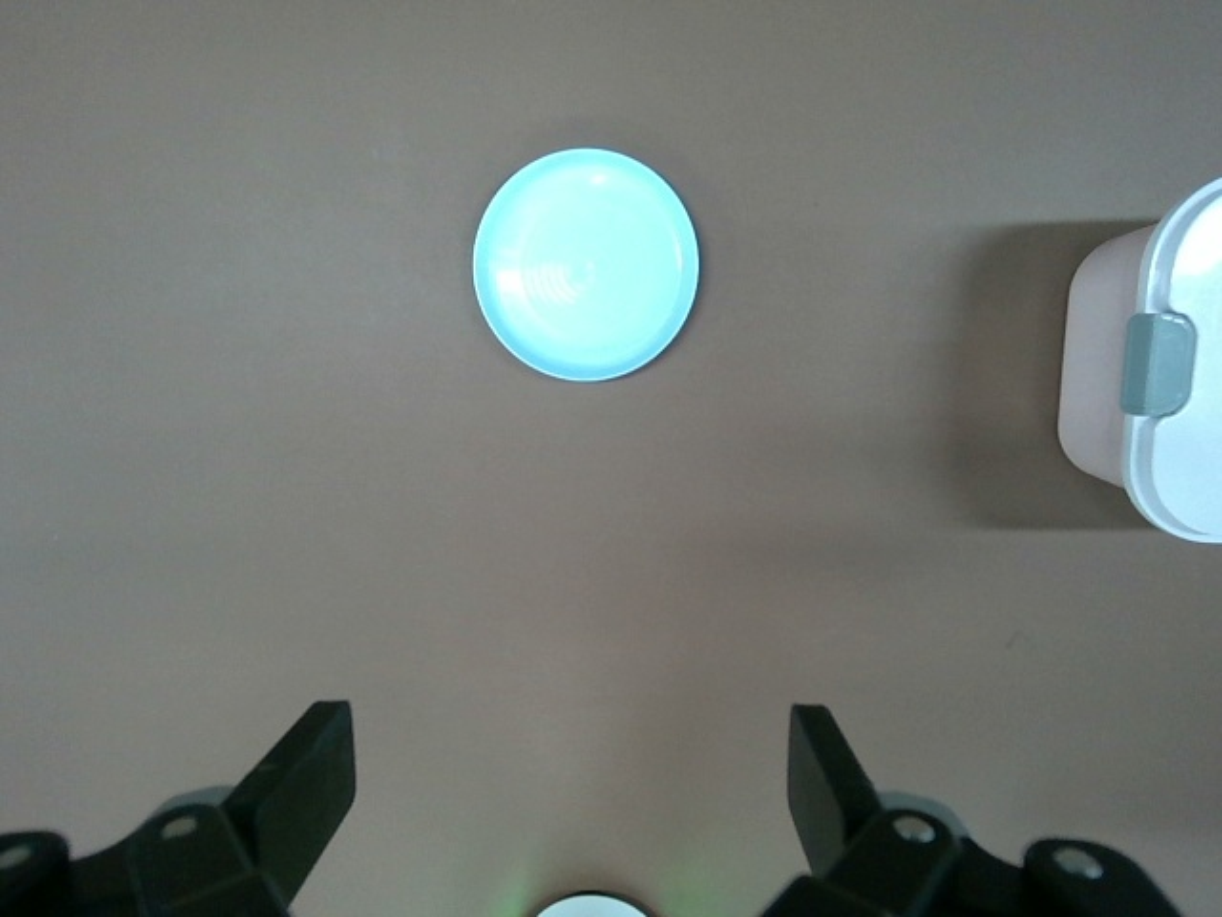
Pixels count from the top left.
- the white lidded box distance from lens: 0.468 m
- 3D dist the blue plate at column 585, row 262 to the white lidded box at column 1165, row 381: 0.420 m
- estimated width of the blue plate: 0.186 m
